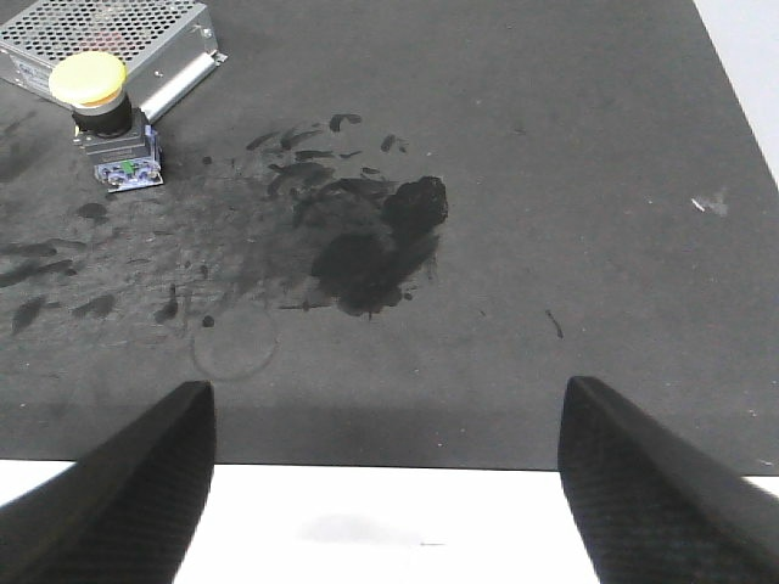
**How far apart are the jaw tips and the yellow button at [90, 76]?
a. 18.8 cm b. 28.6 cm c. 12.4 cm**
b. 28.6 cm

